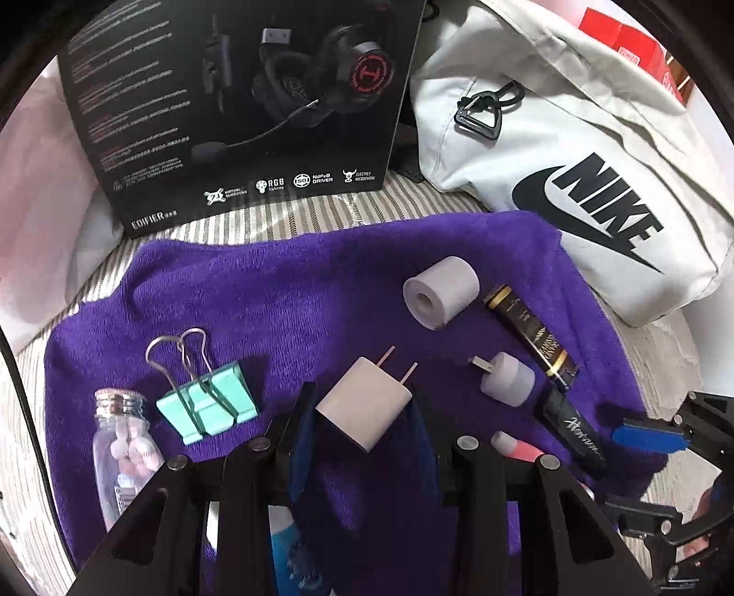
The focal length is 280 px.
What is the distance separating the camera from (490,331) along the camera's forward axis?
6.05 inches

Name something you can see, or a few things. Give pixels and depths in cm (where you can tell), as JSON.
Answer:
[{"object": "pale grey Nike bag", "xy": [596, 183]}, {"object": "black headset box", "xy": [239, 106], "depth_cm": 11.4}]

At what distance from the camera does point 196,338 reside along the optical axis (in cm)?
12.7

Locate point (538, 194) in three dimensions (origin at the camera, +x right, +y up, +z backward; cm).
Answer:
(12.2, 8.6, -15.3)

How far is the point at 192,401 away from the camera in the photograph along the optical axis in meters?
0.100

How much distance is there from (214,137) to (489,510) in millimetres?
209

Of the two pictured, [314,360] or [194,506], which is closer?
[194,506]

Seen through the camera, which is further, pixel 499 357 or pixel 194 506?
pixel 499 357

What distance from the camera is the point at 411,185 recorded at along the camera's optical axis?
0.729 feet

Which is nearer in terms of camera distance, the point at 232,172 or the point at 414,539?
the point at 414,539

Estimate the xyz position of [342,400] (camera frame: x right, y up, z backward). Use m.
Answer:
(-0.007, -0.031, -0.103)

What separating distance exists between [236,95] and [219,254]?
0.093 meters

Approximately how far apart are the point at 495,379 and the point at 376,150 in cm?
16.7

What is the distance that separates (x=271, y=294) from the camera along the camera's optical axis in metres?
0.134

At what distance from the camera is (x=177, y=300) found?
115 millimetres

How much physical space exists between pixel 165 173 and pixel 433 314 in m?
0.187

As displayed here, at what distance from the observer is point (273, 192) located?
0.593ft

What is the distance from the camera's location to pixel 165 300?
111mm
